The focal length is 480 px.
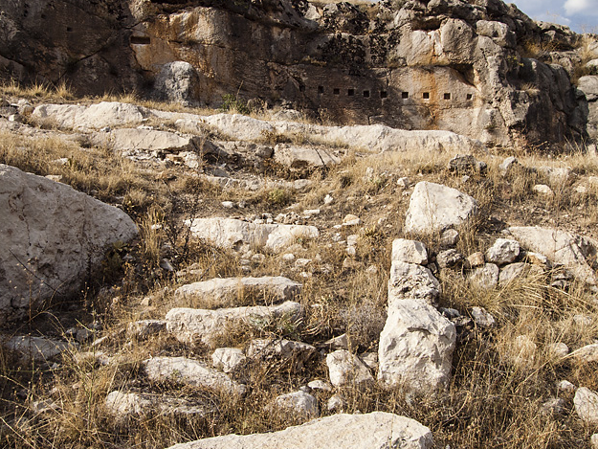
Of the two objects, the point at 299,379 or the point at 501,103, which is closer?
the point at 299,379

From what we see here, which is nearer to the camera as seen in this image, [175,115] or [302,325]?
[302,325]

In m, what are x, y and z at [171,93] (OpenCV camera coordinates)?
(-3.38, -3.48, 12.47)

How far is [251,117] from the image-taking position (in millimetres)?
9130

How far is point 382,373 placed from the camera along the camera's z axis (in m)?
3.18

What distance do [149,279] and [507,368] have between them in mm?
2884

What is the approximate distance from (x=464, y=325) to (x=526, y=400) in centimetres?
66

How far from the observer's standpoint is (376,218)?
16.9 feet

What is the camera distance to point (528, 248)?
465 cm

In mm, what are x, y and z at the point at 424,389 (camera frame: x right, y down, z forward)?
(776, 1023, 3112)

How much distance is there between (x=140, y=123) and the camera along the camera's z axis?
8134 mm

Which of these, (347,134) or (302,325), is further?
(347,134)

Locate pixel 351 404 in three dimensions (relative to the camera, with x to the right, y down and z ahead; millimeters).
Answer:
(309, 1071, 2955)

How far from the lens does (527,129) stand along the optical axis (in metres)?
14.0

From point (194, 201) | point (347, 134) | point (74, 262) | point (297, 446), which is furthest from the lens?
point (347, 134)

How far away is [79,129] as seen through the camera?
8.00 metres

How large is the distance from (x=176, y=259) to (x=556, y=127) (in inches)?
544

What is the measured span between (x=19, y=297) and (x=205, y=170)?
3405 millimetres

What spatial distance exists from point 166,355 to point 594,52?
17900 millimetres

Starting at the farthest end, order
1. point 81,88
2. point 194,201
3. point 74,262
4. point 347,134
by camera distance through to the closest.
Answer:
point 81,88
point 347,134
point 194,201
point 74,262

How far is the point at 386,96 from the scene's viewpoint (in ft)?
48.9

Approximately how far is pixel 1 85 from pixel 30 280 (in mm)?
8382

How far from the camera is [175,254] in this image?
455 cm
